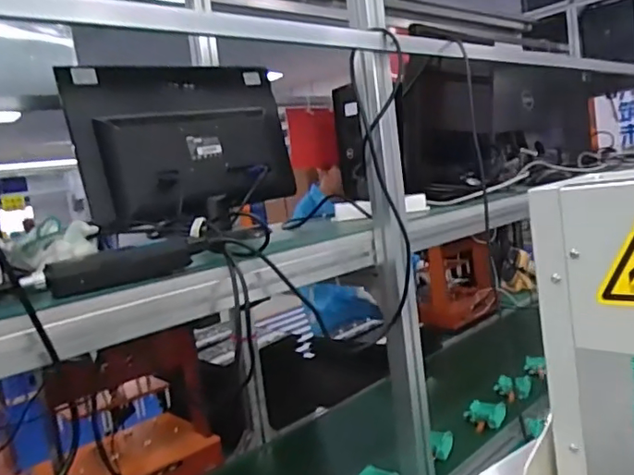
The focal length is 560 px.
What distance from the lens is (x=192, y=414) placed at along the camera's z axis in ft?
4.071

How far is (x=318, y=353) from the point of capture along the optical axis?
1468 millimetres

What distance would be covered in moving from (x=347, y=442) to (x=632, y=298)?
3.238ft

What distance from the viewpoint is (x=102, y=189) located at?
2.999ft

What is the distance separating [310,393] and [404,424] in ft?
1.811

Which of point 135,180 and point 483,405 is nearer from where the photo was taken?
point 135,180

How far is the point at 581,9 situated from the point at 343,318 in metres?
1.756

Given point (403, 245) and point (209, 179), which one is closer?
point (403, 245)

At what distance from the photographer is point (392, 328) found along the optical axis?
2.919ft

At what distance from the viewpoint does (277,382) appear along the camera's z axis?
133.9cm

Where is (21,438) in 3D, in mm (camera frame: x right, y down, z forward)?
(-498, 339, 945)

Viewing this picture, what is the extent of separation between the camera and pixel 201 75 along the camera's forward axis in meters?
1.078

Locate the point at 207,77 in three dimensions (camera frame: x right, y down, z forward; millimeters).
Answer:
(-213, -311, 1088)

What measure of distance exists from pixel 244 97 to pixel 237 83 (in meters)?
0.031

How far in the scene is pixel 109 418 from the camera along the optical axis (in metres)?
1.177

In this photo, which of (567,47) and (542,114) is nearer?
(542,114)

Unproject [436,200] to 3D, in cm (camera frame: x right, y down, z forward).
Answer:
(24.9, -7.6, 116.4)

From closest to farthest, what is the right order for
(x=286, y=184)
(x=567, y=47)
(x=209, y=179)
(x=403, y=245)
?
(x=403, y=245) < (x=209, y=179) < (x=286, y=184) < (x=567, y=47)

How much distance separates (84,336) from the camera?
57.7cm

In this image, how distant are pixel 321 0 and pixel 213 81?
2.726 feet

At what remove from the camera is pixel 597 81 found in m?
2.456

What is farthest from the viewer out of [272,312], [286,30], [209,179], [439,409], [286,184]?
[439,409]

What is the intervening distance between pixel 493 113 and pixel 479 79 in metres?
0.115
